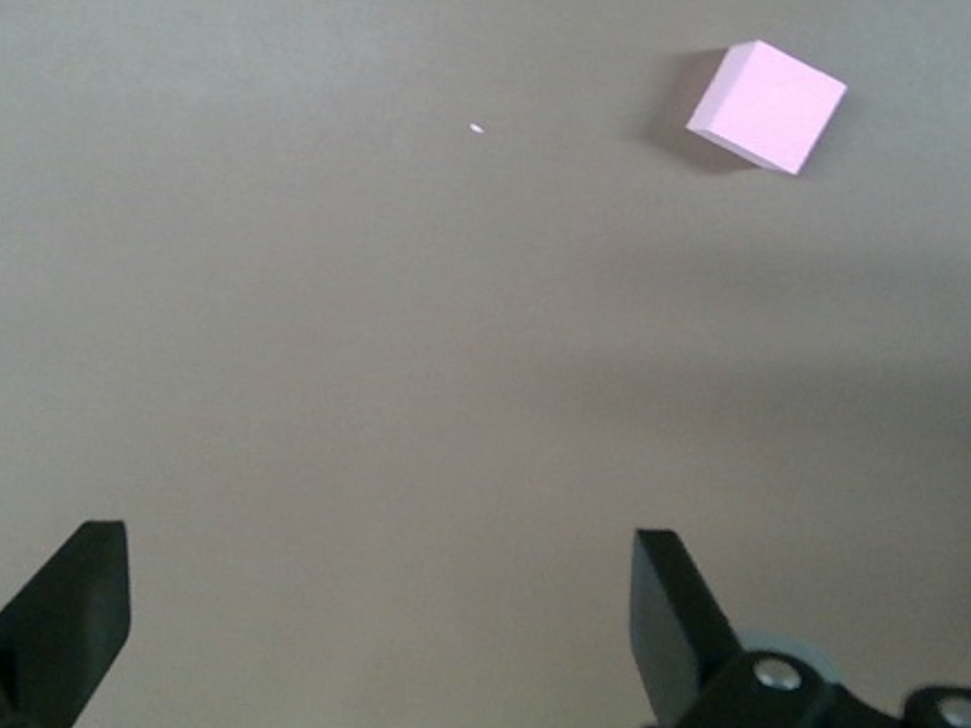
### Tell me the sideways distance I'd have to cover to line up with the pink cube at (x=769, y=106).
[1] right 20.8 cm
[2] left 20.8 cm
[1] right 20.8 cm

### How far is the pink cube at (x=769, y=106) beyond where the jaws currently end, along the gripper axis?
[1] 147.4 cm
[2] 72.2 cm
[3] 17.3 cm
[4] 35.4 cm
[4] 35.4 cm

